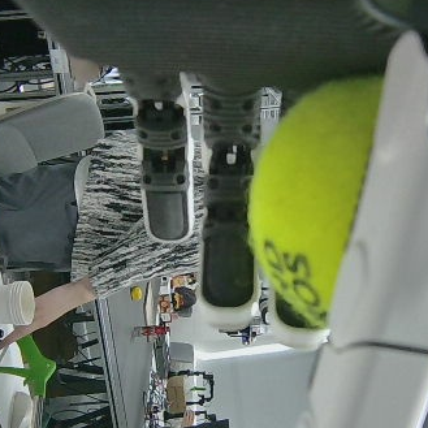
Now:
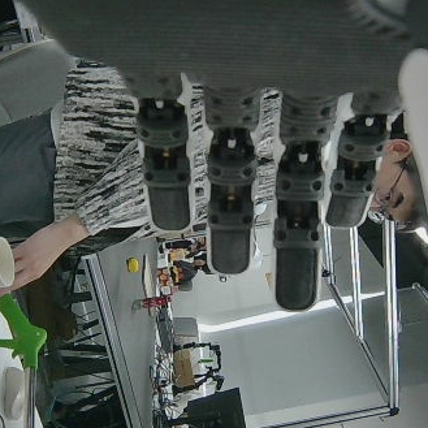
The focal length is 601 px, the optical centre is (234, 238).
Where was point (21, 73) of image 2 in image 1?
[51, 120]
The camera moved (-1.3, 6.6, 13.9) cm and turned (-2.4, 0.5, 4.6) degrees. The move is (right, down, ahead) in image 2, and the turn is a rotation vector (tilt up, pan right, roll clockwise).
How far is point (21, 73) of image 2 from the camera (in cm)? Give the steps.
Match in image 1: (51, 120)
Lens distortion: small
Corrected for the turn = (51, 120) rotated by (2.4, -0.5, -4.6) degrees = (34, 109)
Disparity in y = 109 - 73 = 36 px
Pixels from centre = 109 - 238 = -129 px
Depth = (focal length × move down - pixels from centre × move ahead) / disparity = (601 × 6.6 - (-129) × 13.9) / 36 = (3966.6 - (-1793.1)) / 36 = 5759.7 / 36 = 160.0 cm
